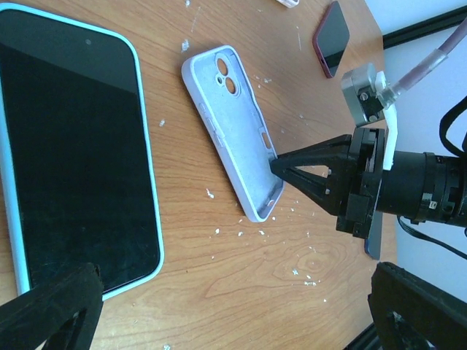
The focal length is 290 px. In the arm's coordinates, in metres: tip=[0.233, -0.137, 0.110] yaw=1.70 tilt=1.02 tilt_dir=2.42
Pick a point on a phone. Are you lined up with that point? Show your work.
Phone: pixel (78, 180)
Spot straight below the gripper: (105, 258)
Error right in the picture ≈ -0.017 m
Error up in the picture ≈ 0.041 m
Picture right, in the arm's axes = (cos(yaw), sin(yaw)) = (cos(1.70), sin(1.70)) = (-0.129, 0.992)
Picture up, in the arm's axes = (-sin(yaw), cos(yaw)) = (-0.992, -0.129)
Move = error right × picture right + error up × picture up = -0.017 × (-0.129, 0.992) + 0.041 × (-0.992, -0.129) = (-0.038, -0.022) m
Goal = tip + move = (0.233, -0.137) + (-0.038, -0.022) = (0.195, -0.159) m
Length of the move = √((-0.038)² + (-0.022)²) = 0.044 m
Lined up (within 0.02 m)? 0.044 ≥ 0.02, so no
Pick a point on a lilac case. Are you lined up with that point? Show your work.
Lilac case: pixel (230, 114)
Spot straight below the gripper: (105, 258)
Error right in the picture ≈ 0.109 m
Error up in the picture ≈ 0.114 m
Picture right, in the arm's axes = (cos(yaw), sin(yaw)) = (cos(1.70), sin(1.70)) = (-0.129, 0.992)
Picture up, in the arm's axes = (-sin(yaw), cos(yaw)) = (-0.992, -0.129)
Move = error right × picture right + error up × picture up = 0.109 × (-0.129, 0.992) + 0.114 × (-0.992, -0.129) = (-0.127, 0.093) m
Goal = tip + move = (0.233, -0.137) + (-0.127, 0.093) = (0.106, -0.044) m
Length of the move = √((-0.127)² + 0.093²) = 0.157 m
Lined up (within 0.02 m)? 0.157 ≥ 0.02, so no
